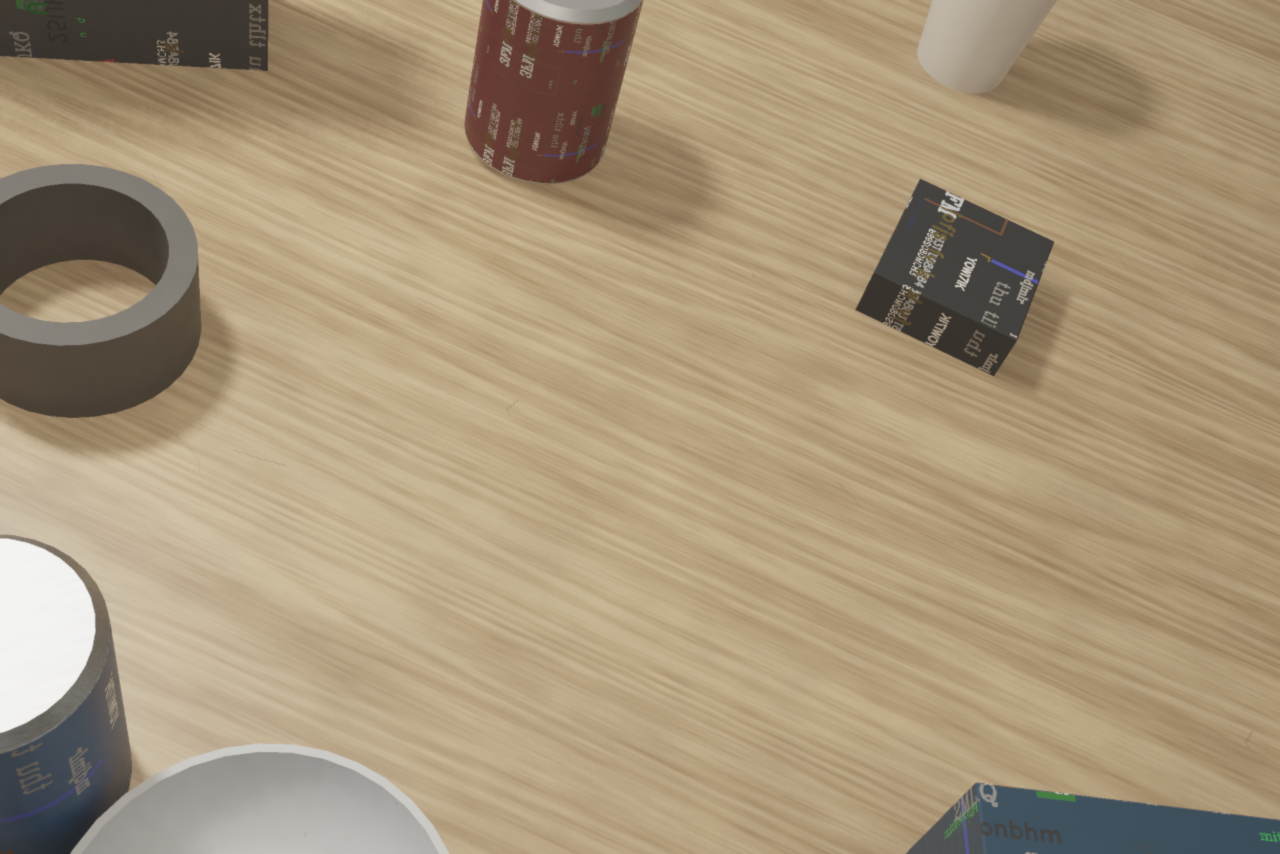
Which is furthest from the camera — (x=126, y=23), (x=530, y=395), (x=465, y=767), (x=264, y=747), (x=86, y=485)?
(x=126, y=23)

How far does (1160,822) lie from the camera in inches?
20.40

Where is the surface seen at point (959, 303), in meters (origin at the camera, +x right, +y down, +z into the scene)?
(0.156, -0.060, 0.714)

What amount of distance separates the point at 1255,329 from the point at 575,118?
38.6 cm

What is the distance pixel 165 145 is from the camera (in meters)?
0.707

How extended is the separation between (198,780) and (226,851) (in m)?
0.029

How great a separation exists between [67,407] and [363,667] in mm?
166

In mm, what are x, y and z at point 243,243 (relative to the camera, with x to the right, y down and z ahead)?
(-184, -85, 681)

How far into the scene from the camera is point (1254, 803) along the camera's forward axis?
617 millimetres

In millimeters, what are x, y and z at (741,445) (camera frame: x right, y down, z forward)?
(47, 8, 673)

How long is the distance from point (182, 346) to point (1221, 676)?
47.6cm

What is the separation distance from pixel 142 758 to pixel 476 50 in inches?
14.41

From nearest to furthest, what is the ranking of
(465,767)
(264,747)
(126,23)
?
(264,747) < (465,767) < (126,23)

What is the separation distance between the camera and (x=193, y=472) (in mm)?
604

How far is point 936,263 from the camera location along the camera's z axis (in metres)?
0.728

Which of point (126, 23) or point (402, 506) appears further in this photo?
point (126, 23)

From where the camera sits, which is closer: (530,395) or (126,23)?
(530,395)

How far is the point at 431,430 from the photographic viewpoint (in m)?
0.641

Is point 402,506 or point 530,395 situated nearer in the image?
point 402,506

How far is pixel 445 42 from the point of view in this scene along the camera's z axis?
2.602 ft

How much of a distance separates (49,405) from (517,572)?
203 mm

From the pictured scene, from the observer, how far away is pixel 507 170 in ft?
2.410

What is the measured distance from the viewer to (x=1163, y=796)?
2.001 ft
